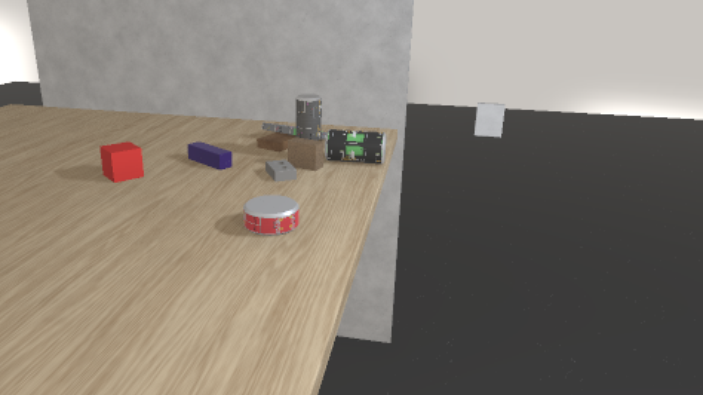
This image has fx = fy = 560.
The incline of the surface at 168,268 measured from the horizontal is 0°.
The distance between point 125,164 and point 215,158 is 6.7 inches.
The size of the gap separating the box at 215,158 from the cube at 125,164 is 4.7 inches.
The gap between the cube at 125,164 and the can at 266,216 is 11.7 inches.
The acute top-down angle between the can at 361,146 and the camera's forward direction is 84°.
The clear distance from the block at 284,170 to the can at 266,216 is 6.1 inches.
